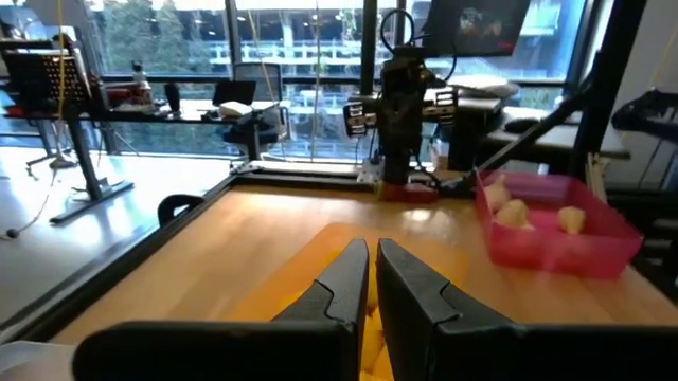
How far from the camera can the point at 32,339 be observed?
1.137 ft

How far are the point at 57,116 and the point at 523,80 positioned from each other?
11.940 ft

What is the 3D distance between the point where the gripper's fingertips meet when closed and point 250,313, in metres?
0.323

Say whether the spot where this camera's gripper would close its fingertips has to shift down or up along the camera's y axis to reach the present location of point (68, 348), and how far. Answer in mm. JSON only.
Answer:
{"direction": "down", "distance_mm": 105}

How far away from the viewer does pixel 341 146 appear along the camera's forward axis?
3519mm

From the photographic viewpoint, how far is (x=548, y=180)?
2.185ft

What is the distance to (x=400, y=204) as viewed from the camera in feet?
2.264

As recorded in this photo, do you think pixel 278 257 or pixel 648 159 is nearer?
pixel 278 257

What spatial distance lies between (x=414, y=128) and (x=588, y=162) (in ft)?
1.225

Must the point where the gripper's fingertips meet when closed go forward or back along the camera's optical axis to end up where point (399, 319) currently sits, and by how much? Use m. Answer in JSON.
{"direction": "back", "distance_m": 0.032}

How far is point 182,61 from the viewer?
339.7cm

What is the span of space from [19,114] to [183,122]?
1.056 metres

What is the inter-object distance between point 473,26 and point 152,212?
8.338 feet

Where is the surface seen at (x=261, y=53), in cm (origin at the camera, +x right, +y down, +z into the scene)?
(-79.1, -137.7, 334.1)

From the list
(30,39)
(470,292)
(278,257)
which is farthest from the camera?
(30,39)

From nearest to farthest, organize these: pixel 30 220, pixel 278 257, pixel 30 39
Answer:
pixel 278 257 < pixel 30 39 < pixel 30 220

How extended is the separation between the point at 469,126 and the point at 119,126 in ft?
12.335

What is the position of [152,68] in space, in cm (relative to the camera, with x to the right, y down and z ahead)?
(-191.1, -126.7, 342.0)

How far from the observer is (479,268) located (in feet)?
1.602

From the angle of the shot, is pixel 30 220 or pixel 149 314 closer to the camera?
pixel 149 314

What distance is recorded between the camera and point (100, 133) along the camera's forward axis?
3522mm

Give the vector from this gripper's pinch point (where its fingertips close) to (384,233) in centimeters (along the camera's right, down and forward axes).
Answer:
(6.1, 4.8, 47.4)

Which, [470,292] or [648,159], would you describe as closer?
[470,292]

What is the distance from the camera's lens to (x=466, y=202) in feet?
2.298

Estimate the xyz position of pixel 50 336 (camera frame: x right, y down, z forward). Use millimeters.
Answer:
(-311, 151, 362)

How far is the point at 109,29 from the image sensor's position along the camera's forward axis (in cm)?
332.2

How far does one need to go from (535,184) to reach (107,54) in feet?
13.439
